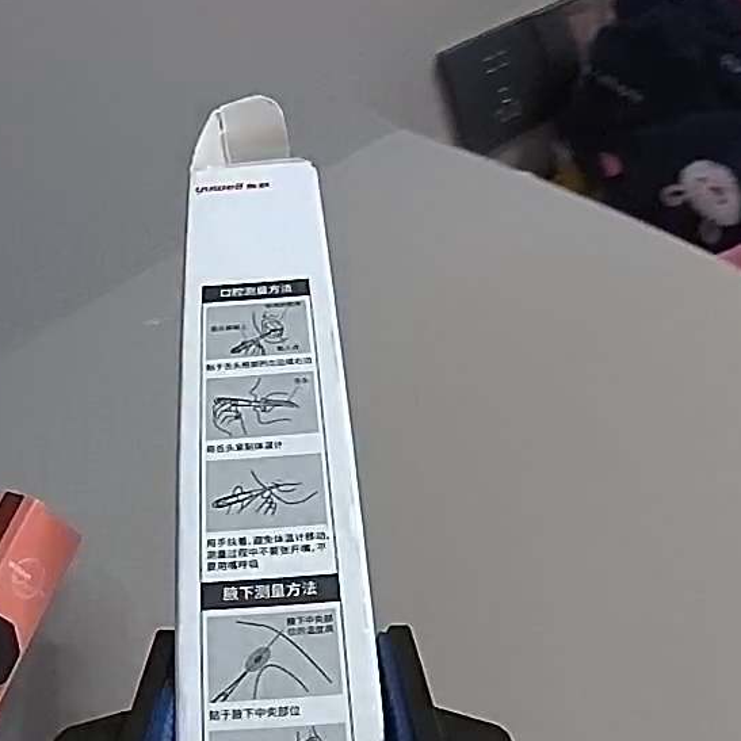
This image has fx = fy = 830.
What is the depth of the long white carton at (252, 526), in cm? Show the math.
True size ~ 2.6 cm
Edges: (178, 528), (362, 524)
Apparent size = sqrt((362 - 178)**2 + (528 - 524)**2) = 184 px
Distance from the camera = focal length * true size / apparent size = 830 * 2.6 / 184 = 11.7 cm
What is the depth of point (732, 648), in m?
0.220
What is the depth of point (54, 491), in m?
0.385
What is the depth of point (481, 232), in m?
0.415
